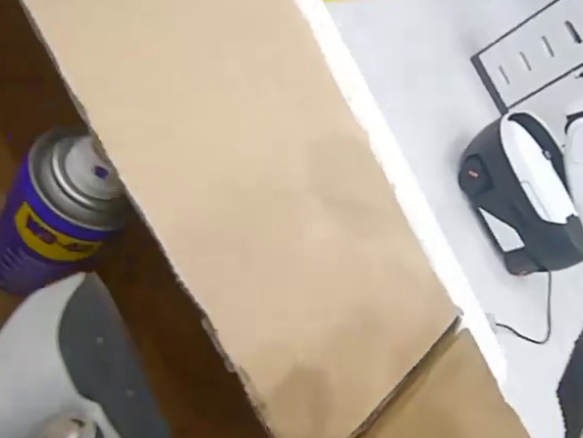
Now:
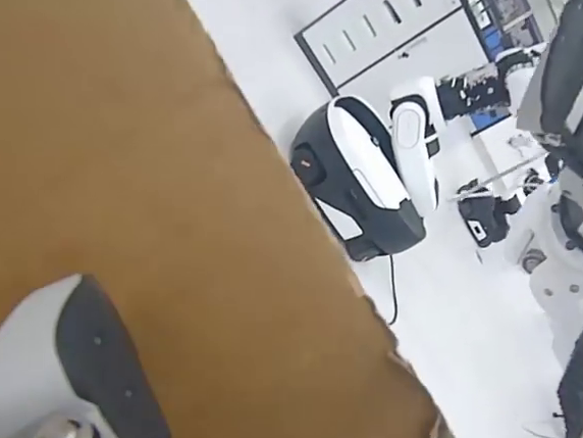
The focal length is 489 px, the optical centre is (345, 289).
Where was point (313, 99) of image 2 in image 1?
[484, 116]
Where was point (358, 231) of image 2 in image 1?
[519, 243]
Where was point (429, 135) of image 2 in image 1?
out of view
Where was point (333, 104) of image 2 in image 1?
[506, 119]
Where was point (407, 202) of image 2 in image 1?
[574, 218]
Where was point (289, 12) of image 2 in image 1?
[468, 36]
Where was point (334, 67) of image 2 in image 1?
[507, 88]
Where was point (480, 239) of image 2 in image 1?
out of view
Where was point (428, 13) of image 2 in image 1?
out of view
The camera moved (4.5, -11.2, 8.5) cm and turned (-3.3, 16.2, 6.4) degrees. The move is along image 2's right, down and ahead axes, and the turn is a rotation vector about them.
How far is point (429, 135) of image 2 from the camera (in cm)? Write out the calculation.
In image 1: out of view, so can't triangulate
Estimated depth ≈ 195.4 cm
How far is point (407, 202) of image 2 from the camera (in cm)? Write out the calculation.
In image 1: (574, 218)
Lens distortion: small
With the camera's turn undone = (574, 218) rotated by (3.3, -16.2, -6.4) degrees = (413, 180)
Parallax in y = 180 − 202 = -22 px
Pixels from centre = 180 − 289 = -109 px
Depth = (focal length × move down − pixels from centre × move ahead) ÷ parallax = (489 × (-11.2) − (-109) × 8.5) ÷ (-22) = (-5476.8 − (-926.5)) ÷ (-22) = -4550.3 ÷ (-22) = 206.8 cm
